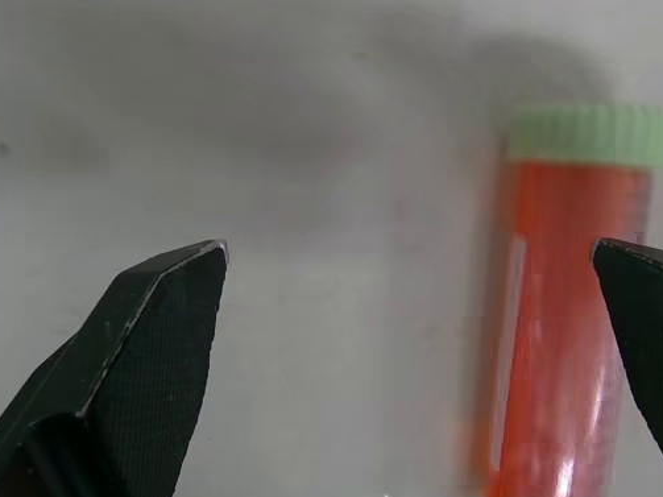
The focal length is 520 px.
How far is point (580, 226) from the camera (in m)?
0.122
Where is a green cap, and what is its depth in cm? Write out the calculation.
Location: (568, 132)
Opposite edges: (591, 162), (595, 104)
Size in pixels = √((595 - 591)² + (162 - 104)²) = 58 px
Physical size ≈ 1.4 cm
Depth = focal length × physical size / size in pixels = 520 × 1.4 / 58 = 12.6 cm
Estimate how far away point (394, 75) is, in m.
0.133
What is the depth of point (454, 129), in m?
0.136
